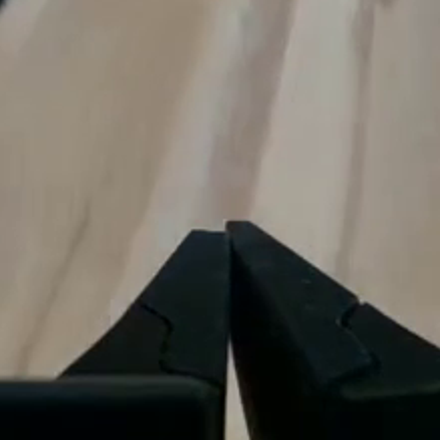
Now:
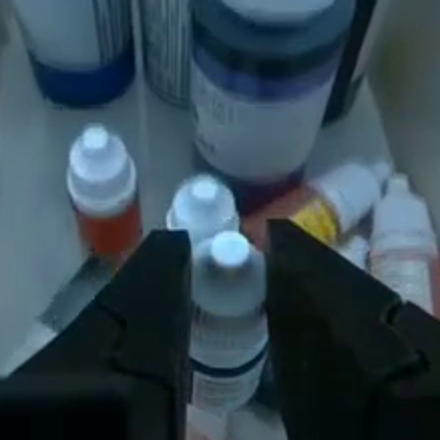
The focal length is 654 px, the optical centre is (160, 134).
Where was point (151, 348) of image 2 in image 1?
on the gripper
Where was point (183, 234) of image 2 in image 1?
on the gripper
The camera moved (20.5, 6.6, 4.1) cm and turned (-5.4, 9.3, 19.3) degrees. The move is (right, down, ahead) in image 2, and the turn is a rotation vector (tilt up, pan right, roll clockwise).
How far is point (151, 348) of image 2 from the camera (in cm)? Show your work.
In image 1: it moves with the camera, so can't triangulate
Depth by eye: about 6.4 cm
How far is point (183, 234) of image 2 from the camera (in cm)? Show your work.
In image 1: it moves with the camera, so can't triangulate
Depth by eye: about 10.1 cm
